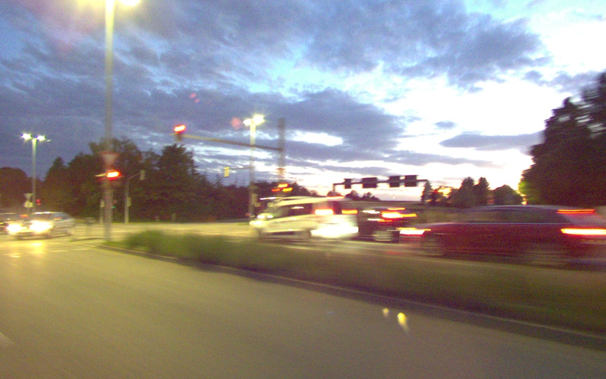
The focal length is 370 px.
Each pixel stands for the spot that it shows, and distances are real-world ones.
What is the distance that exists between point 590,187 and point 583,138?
152 inches

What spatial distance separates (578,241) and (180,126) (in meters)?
19.0

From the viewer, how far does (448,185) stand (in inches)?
1145

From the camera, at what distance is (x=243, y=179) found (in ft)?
246

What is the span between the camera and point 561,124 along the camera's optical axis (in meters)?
33.0

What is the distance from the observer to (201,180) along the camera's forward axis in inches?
2749

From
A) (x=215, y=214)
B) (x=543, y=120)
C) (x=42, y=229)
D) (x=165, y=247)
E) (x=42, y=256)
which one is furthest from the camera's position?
(x=215, y=214)

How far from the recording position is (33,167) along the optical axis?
4369cm

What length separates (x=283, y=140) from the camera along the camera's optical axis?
1088 inches

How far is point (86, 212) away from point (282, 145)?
56435 mm

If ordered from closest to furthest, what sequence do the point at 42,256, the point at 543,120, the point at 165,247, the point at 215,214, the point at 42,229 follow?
the point at 165,247 → the point at 42,256 → the point at 42,229 → the point at 543,120 → the point at 215,214

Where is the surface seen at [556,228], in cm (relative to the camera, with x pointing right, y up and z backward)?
(575, -87, -875)

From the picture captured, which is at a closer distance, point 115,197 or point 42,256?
point 42,256

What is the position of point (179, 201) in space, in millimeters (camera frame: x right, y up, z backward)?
(-20200, -1884, -60313)

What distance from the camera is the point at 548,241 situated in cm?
877

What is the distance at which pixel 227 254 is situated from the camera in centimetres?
887

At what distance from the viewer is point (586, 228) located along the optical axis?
8.43m

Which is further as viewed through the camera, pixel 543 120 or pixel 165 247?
pixel 543 120

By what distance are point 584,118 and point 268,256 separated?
33.8 m

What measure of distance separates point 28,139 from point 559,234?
172ft

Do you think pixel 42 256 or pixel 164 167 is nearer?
pixel 42 256

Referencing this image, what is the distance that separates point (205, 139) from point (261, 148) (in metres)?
4.53

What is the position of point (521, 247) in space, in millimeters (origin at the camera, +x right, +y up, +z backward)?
(5226, -1341, -9161)
